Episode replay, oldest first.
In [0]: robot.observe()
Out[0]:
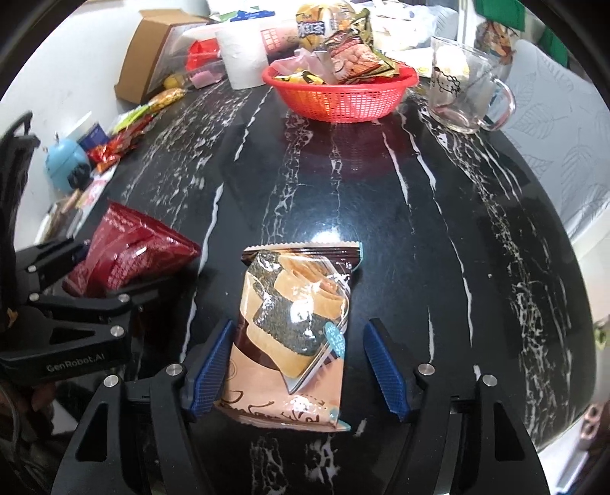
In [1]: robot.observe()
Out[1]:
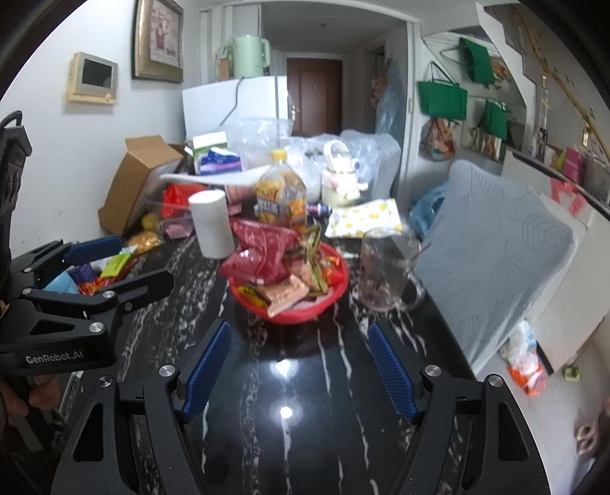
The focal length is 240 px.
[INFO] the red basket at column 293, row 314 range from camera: 28.1 cm
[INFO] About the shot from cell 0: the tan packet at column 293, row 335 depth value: 10.2 cm
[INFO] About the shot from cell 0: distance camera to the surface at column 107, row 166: 26.8 cm
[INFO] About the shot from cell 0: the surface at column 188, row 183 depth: 20.8 cm
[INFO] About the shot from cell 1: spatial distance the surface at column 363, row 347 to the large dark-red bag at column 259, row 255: 18.9 cm
